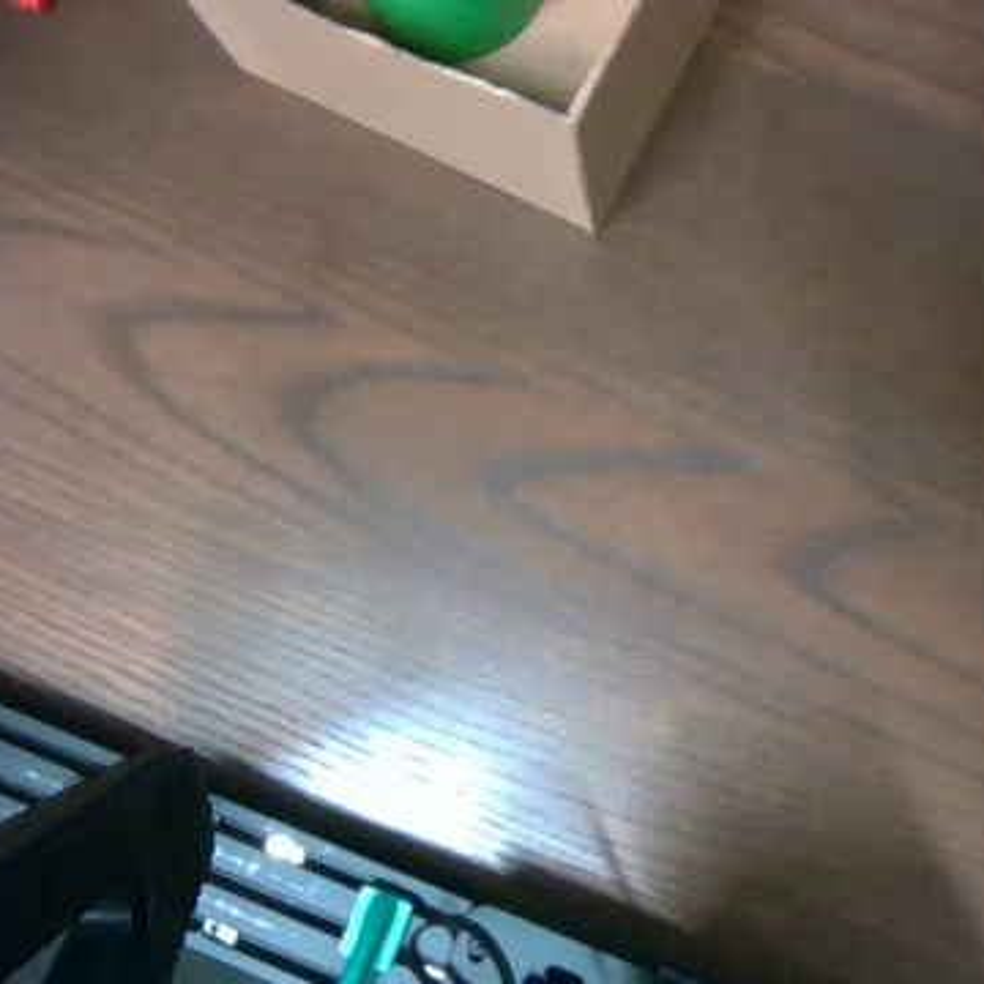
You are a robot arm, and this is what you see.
Question: Estimate the vertical offset, in the gripper's own frame, from the end-effector axis to the box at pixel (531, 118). Report lengths in millimetres. Tell me briefly.
Answer: Roughly 60 millimetres up.

Question: how far forward along the tool axis is the box relative to the finger tips
Report lengths in millimetres. Tell me briefly.
Answer: 270 millimetres.

Question: Should you shift left or right to be lined up with the box? Answer in a sentence.
Answer: That's left.

